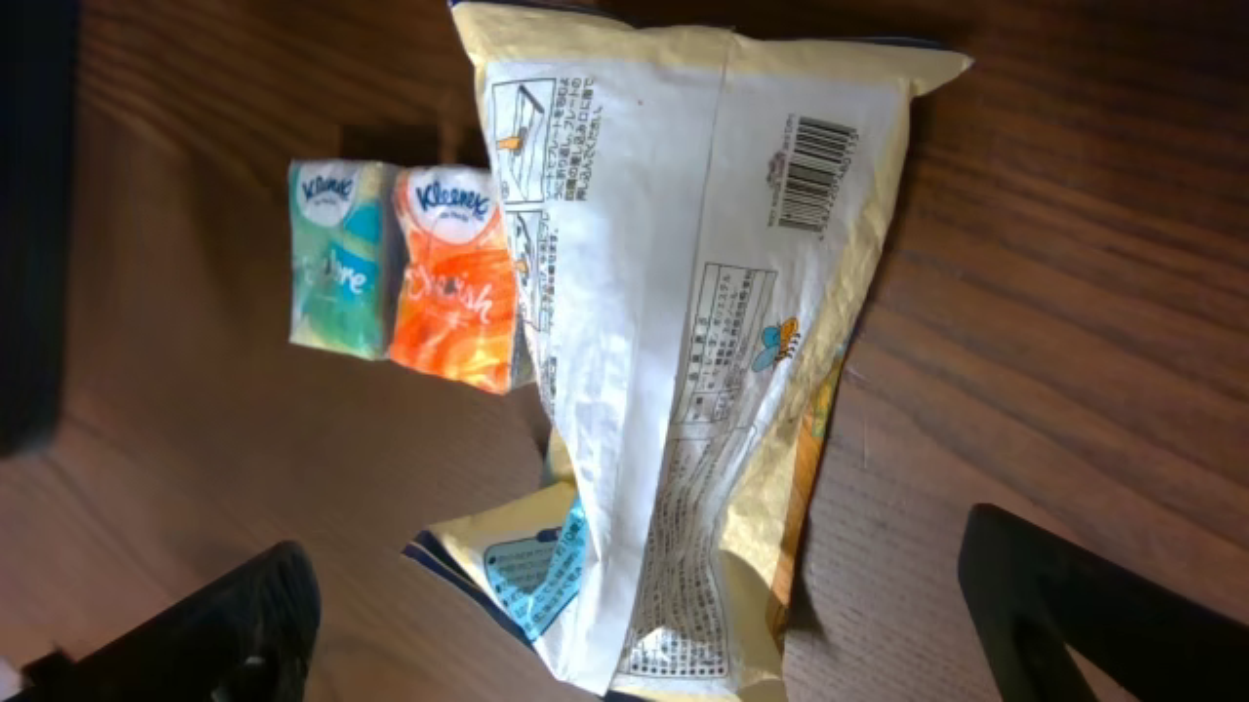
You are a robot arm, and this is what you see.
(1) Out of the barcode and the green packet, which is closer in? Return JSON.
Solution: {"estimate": "barcode"}
